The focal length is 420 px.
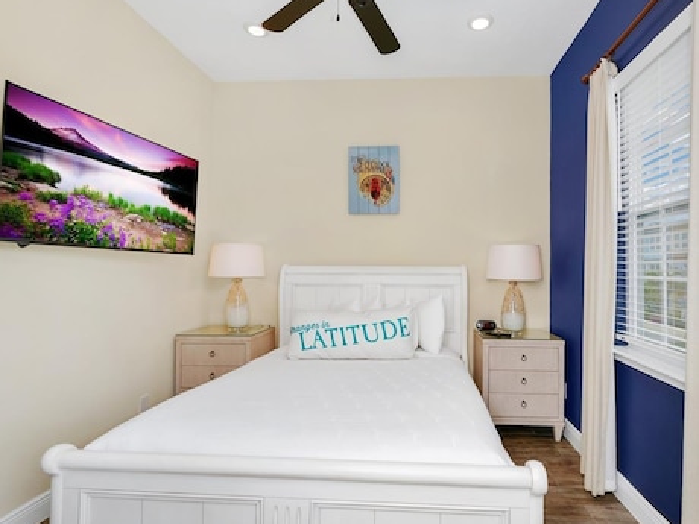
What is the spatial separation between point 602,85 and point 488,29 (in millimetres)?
902

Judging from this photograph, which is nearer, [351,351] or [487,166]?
[351,351]

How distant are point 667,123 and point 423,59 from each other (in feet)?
6.04

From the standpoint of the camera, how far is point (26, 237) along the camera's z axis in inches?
80.1

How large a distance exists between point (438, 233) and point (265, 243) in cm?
145

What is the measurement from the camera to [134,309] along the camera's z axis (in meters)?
2.83

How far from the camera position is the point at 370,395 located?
1.93 m

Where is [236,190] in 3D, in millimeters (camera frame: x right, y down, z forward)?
(-923, -602, 3679)

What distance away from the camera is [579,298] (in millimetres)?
2683

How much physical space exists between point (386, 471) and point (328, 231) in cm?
243

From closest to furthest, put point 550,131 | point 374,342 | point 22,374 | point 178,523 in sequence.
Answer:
point 178,523 < point 22,374 < point 374,342 < point 550,131

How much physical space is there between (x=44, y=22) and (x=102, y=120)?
48 centimetres

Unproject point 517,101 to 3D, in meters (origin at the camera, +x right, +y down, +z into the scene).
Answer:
(1.37, -1.31, 3.25)

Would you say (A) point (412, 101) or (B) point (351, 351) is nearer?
(B) point (351, 351)

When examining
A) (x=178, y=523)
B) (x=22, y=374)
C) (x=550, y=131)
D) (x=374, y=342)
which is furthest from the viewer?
(x=550, y=131)

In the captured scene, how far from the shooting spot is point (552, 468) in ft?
7.89

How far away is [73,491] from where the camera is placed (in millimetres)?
1492

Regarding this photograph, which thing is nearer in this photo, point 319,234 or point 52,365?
point 52,365

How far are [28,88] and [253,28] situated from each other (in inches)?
52.3

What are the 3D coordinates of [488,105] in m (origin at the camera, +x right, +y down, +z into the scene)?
(1.14, -1.27, 3.29)

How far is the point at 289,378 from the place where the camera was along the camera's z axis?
2.25m

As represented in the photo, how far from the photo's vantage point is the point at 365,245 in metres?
3.46

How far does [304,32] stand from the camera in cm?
284
